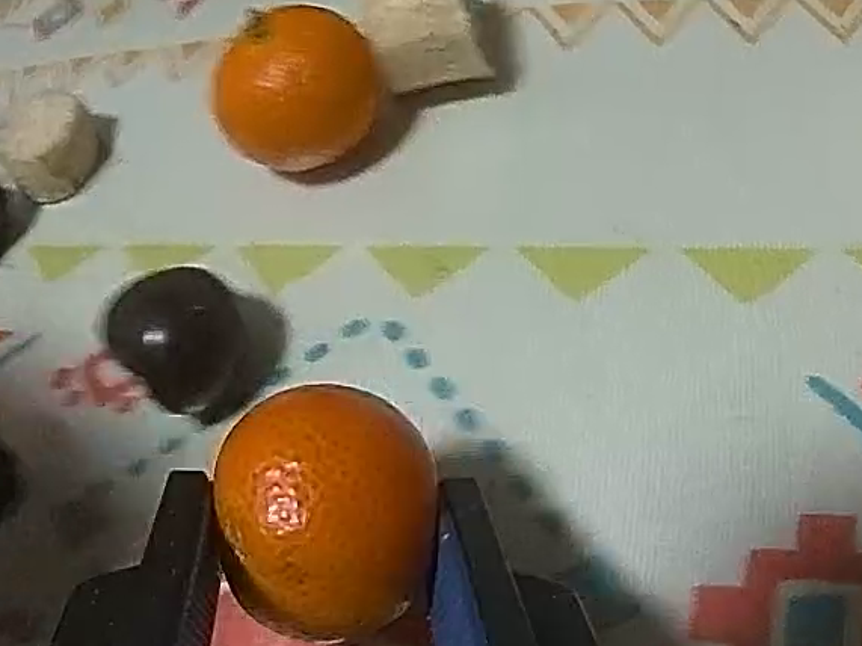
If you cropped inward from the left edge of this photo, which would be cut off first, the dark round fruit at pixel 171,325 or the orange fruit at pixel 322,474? The dark round fruit.
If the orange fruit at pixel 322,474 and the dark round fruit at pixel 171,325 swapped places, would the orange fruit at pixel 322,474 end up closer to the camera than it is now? No.
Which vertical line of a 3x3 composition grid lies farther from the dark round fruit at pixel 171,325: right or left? Right.
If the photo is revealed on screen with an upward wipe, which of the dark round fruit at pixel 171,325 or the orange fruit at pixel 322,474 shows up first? The orange fruit.
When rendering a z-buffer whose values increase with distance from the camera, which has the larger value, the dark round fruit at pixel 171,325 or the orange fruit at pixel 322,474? The dark round fruit.
